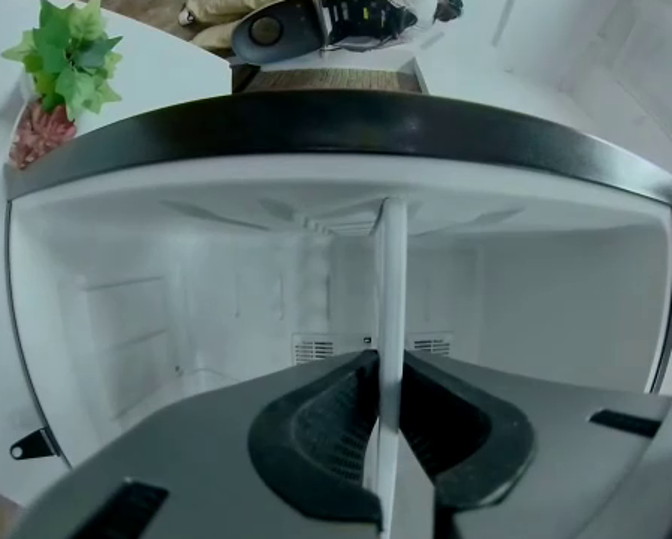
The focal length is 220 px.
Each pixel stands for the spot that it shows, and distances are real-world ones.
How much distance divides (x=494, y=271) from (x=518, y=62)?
2426mm

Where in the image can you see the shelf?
(389, 300)

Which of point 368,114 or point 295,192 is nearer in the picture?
point 368,114

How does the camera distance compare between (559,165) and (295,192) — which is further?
(295,192)

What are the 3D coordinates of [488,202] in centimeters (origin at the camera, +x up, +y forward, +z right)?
(2.7, 7.8, 6.3)

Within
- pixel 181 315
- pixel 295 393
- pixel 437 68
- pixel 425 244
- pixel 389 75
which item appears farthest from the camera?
pixel 389 75

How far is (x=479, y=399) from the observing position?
0.190 feet

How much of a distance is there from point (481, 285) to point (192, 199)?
28.5 cm

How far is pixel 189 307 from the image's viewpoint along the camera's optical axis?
287mm

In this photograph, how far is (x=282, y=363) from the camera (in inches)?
11.16

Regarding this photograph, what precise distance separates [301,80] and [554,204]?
197.0 cm

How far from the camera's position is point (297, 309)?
0.899ft

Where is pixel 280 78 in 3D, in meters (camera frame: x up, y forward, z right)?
(1.453, 1.424, -0.502)

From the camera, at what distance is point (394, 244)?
84mm

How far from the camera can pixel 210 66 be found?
0.980 ft

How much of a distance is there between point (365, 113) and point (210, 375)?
35.5cm

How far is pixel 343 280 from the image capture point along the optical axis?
265 mm

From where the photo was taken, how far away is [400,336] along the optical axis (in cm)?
8.9
